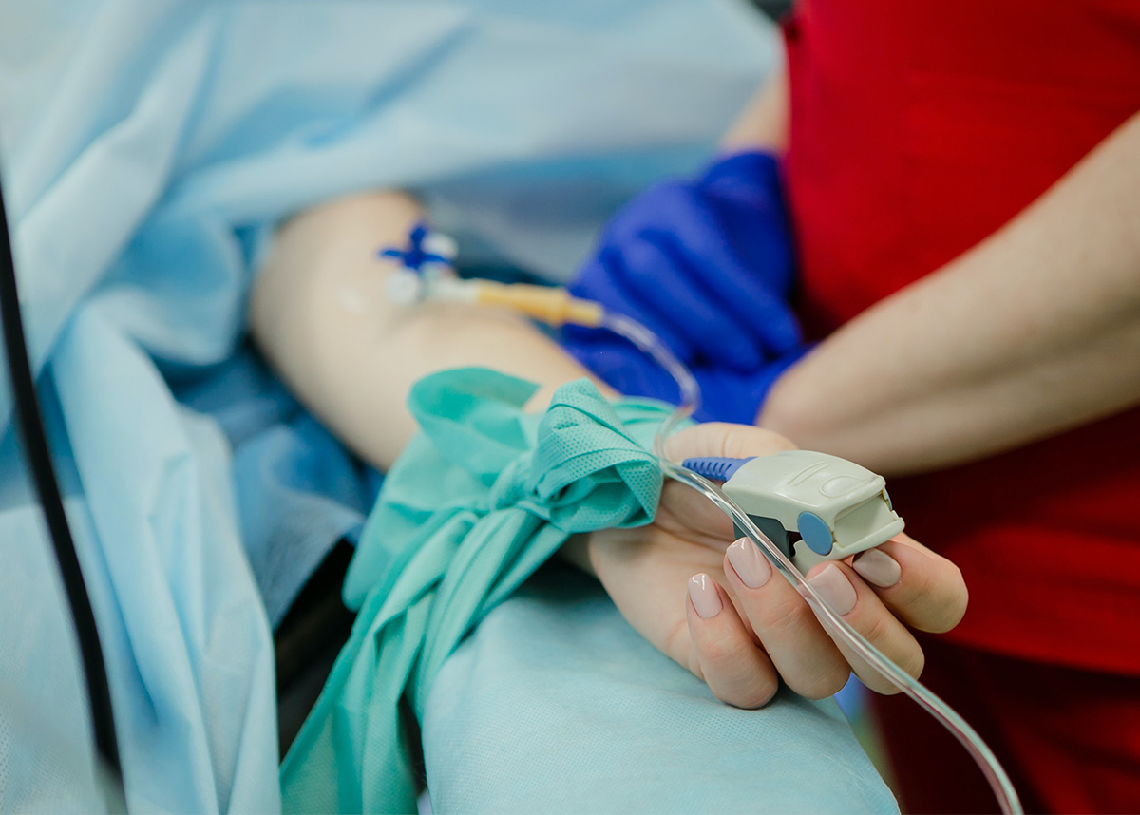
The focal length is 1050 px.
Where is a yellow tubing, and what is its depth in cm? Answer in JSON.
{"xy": [541, 303], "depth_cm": 47.6}
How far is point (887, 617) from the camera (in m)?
0.29
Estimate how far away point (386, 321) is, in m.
0.46
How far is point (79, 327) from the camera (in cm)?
42.4
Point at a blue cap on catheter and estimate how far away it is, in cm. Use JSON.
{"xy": [422, 250], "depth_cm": 47.3}
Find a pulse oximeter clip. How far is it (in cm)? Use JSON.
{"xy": [807, 502], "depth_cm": 27.1}
